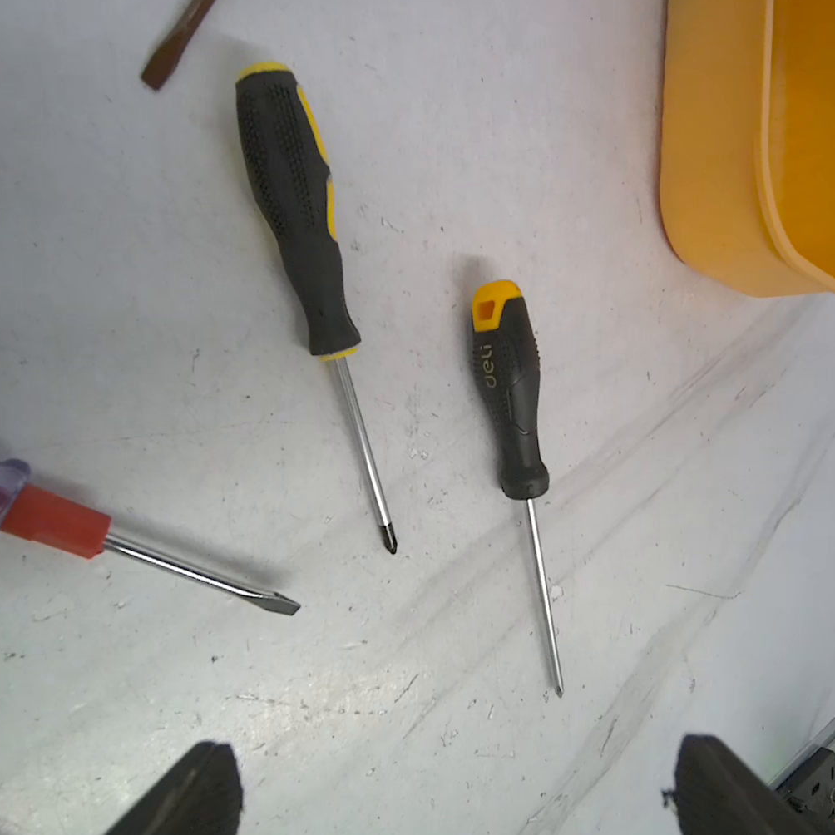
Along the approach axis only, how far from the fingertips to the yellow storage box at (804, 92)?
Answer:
34.5 centimeters
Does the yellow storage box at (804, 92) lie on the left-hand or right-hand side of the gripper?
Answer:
right
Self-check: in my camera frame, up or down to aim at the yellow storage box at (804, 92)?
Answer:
up
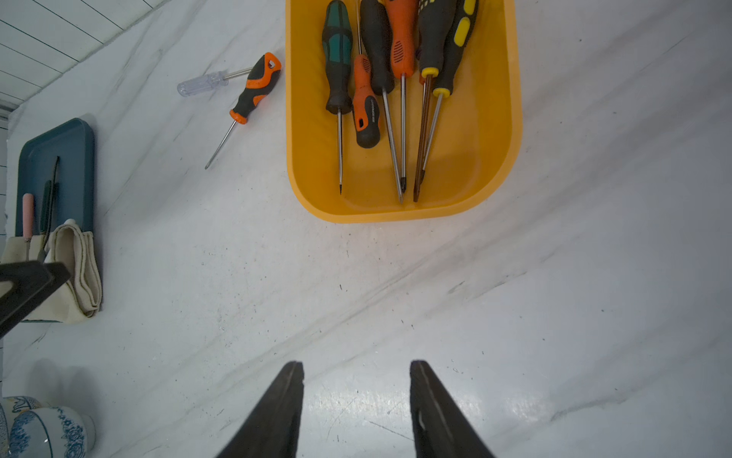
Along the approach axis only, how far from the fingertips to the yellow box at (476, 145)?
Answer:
16.1 centimeters
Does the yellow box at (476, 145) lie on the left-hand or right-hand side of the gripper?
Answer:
right
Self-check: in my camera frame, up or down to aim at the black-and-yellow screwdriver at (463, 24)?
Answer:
up
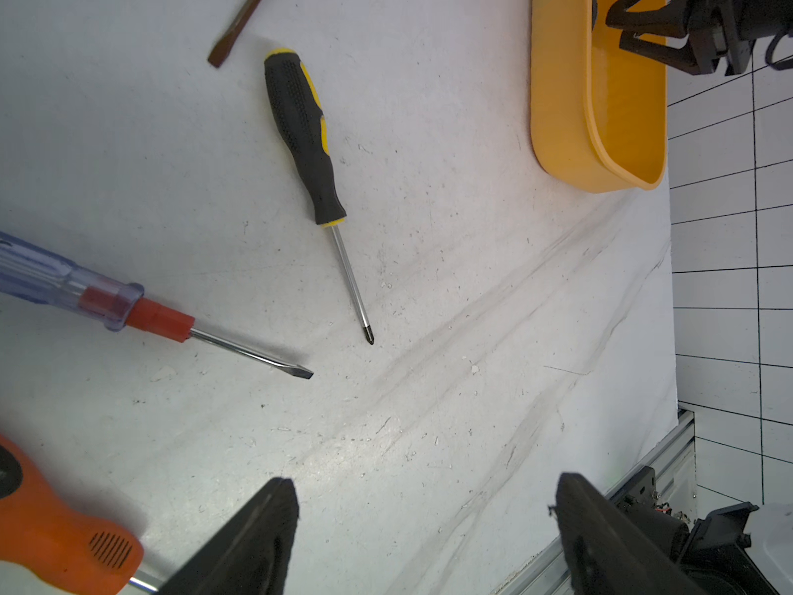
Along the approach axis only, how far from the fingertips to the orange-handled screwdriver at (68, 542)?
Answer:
1.1 centimeters
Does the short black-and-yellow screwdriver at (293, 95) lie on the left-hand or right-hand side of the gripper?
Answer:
left
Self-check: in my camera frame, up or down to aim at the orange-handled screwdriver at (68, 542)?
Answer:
down
